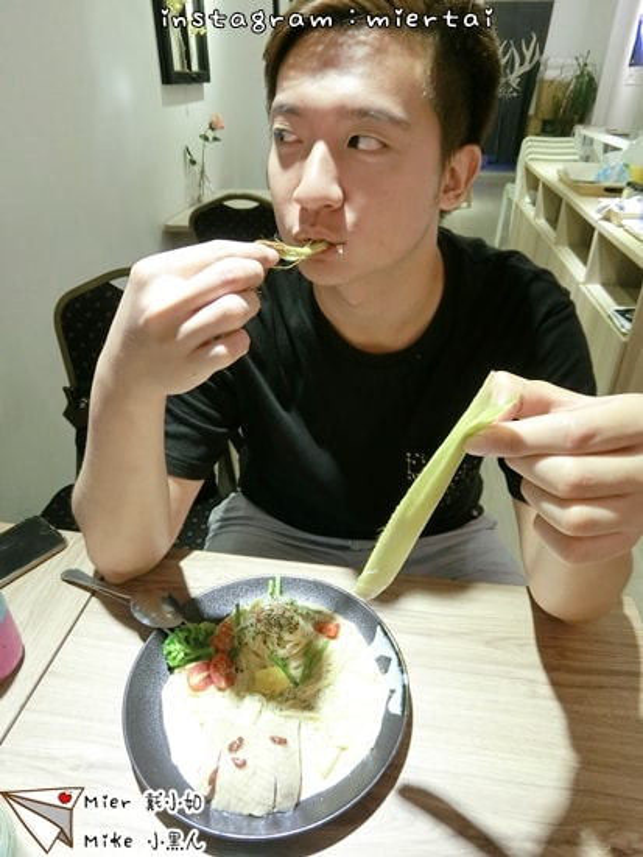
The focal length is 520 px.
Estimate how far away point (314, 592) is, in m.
0.462
